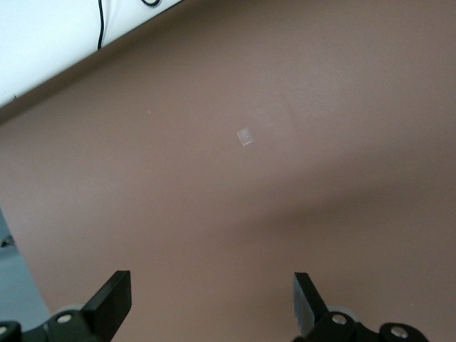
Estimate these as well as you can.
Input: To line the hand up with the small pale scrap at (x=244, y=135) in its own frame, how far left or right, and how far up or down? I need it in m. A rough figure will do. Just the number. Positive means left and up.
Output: -0.04, 0.10
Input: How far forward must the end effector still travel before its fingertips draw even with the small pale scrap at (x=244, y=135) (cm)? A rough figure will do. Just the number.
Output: 37
